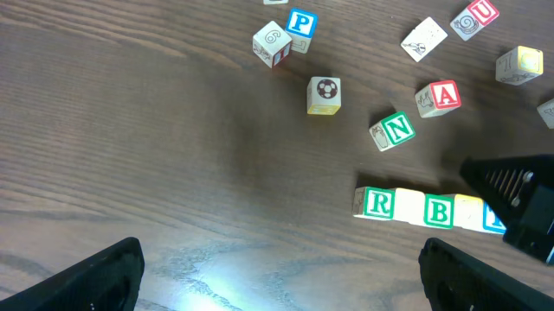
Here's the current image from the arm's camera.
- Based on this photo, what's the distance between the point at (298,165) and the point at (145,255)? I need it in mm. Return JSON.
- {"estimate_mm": 173}
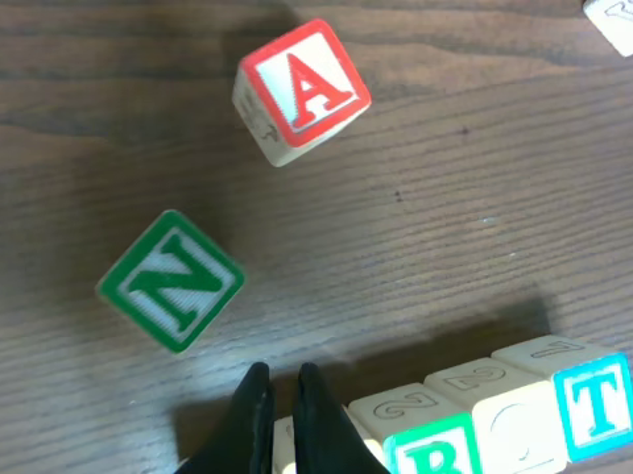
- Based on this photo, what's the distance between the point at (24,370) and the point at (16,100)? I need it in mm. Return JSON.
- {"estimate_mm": 85}
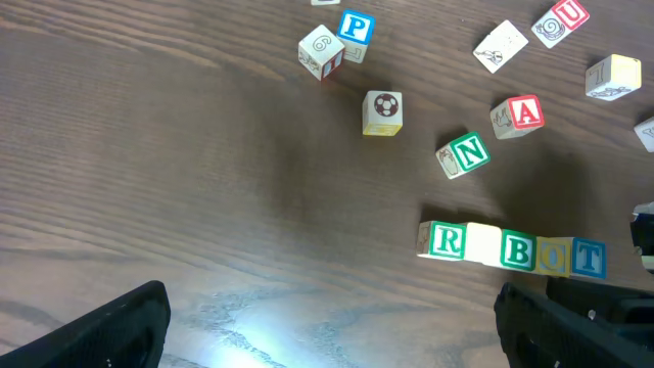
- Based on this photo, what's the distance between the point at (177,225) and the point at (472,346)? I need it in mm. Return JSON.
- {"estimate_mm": 272}
